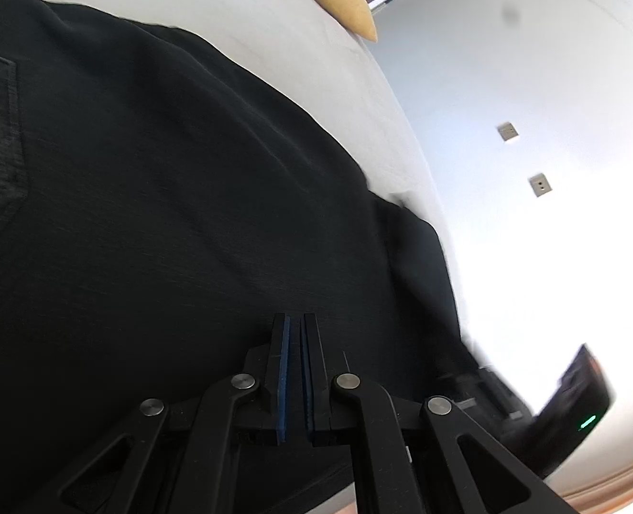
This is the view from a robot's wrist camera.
If I'm looking through this camera, how far away is the spot at 536,112? Round it. Tell me briefly.
122 centimetres or so.
Note to self: check how much farther the spot at 363,19 is from the camera than the spot at 132,50. Round it. Tell me briefly.
61 centimetres farther.
How far away from the viewer does the spot at 143,346 sit? Round it. Tell me briefly.
Estimated at 9 centimetres.
Of the spot at 137,263 and the spot at 499,202, which sits deeper in the scene? Answer in a sentence.
The spot at 499,202, it's more distant.
